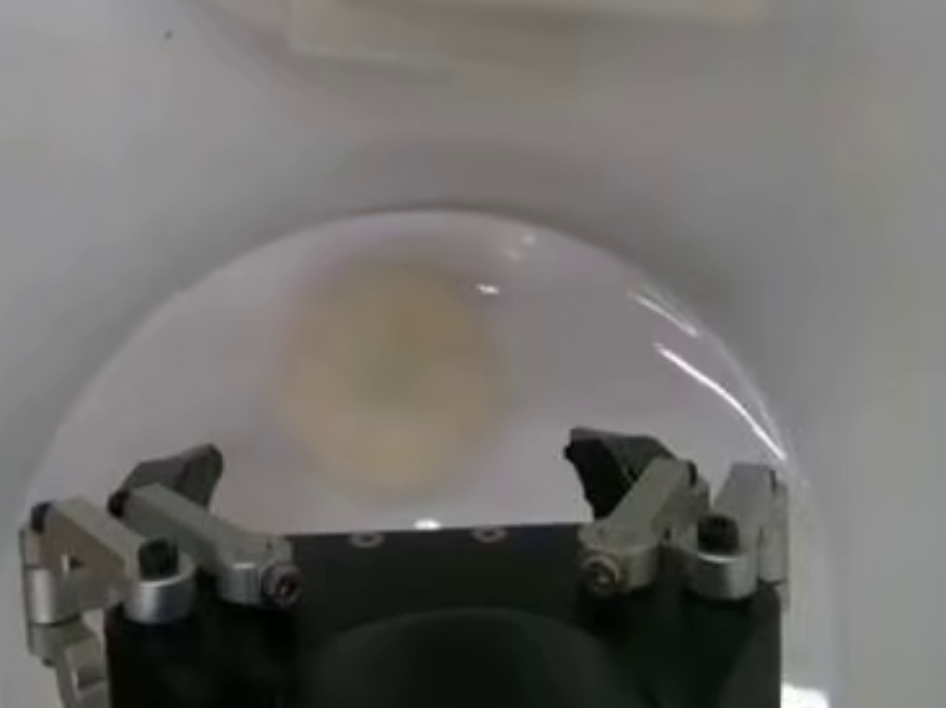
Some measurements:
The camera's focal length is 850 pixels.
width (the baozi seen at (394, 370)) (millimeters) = 82
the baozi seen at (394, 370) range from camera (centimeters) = 33.0
